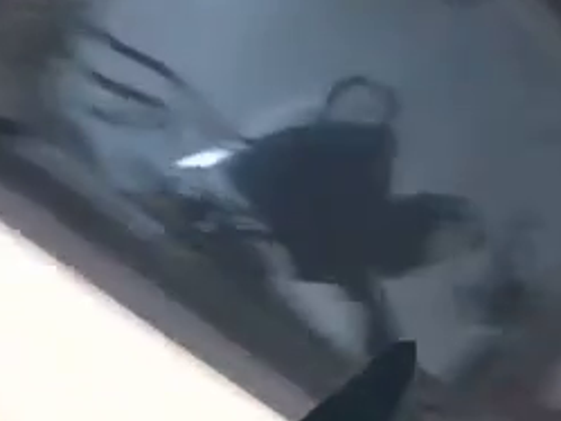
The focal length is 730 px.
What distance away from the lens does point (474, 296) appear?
0.244m

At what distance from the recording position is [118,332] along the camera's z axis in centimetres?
25.5

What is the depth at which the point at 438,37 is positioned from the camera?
24.3 centimetres

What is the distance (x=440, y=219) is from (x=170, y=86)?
9.9 centimetres

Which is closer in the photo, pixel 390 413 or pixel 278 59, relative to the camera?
pixel 390 413

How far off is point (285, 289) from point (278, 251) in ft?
0.043

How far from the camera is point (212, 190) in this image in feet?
0.831

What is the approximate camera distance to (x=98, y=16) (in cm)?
25.5

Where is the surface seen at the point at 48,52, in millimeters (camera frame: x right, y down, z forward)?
(-71, -49, 256)

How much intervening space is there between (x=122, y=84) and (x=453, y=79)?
0.354 ft

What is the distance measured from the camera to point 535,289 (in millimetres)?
242

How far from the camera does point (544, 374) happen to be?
24.3 cm

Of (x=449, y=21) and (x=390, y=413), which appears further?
(x=449, y=21)

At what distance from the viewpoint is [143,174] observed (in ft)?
0.841

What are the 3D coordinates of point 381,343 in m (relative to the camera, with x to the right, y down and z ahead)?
(0.035, 0.045, 0.248)

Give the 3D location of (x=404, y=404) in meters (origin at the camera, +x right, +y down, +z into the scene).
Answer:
(0.014, 0.022, 0.081)

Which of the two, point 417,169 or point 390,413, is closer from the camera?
point 390,413

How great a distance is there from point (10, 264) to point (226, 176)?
0.073 meters

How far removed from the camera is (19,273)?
0.256 meters

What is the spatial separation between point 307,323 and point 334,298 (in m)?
0.012

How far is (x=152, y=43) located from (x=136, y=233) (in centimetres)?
6.2
